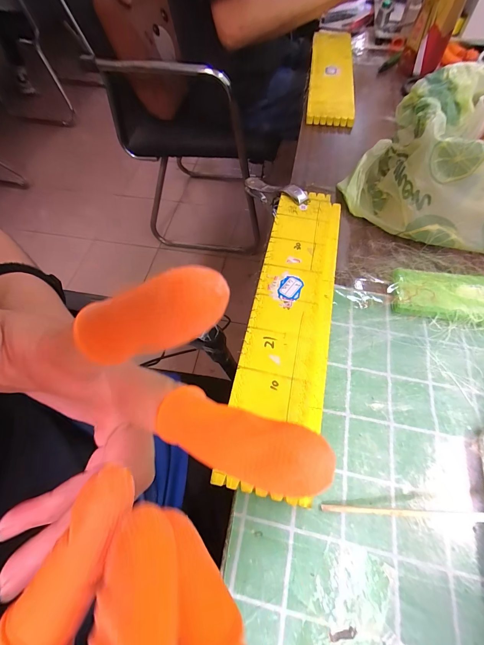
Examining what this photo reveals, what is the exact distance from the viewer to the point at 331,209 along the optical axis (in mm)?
369

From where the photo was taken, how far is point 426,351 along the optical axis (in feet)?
0.954

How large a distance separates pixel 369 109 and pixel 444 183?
1.052 ft

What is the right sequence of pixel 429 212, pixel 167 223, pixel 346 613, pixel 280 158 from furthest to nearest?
pixel 167 223
pixel 280 158
pixel 429 212
pixel 346 613

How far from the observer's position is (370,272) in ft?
1.115

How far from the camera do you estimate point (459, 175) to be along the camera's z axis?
29.5 centimetres

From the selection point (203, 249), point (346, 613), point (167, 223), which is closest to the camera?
point (346, 613)

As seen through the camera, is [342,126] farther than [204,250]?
No

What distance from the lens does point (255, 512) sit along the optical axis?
0.230 meters

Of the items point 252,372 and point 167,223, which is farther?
point 167,223

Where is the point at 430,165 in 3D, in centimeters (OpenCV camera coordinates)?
(19.1, -16.0, 29.2)

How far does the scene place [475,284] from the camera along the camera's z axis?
31.2cm

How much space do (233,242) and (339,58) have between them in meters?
0.889

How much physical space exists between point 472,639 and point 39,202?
6.495 feet

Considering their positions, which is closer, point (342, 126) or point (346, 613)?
point (346, 613)

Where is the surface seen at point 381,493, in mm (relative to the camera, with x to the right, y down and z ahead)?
(114, 139, 234)

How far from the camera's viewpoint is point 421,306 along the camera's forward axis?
0.990 ft

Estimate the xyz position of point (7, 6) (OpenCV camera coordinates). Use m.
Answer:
(-1.048, -1.412, 1.285)

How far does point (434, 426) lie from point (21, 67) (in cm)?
259.5

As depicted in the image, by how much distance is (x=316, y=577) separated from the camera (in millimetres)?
210

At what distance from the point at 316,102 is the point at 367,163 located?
19.5 centimetres

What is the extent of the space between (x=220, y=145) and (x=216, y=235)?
0.559m

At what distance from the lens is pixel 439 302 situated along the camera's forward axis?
30.3 centimetres
